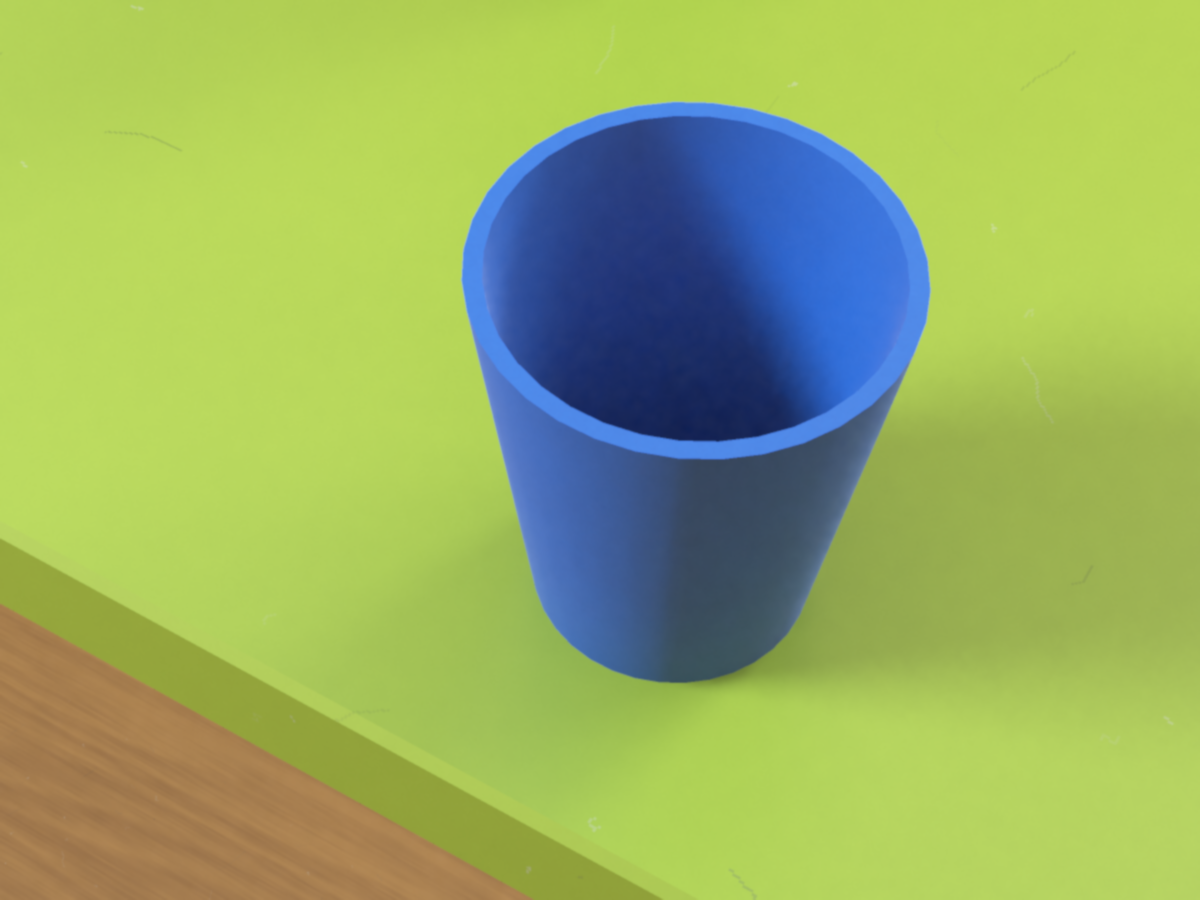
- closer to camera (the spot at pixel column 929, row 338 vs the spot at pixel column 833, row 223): the spot at pixel column 833, row 223
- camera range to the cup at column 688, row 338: 39.9 cm
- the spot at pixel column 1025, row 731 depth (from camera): 39.1 cm
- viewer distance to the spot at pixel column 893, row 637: 40.2 cm
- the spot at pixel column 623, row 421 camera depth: 41.1 cm
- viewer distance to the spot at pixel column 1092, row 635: 40.3 cm
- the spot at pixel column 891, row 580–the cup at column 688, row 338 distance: 5.5 cm
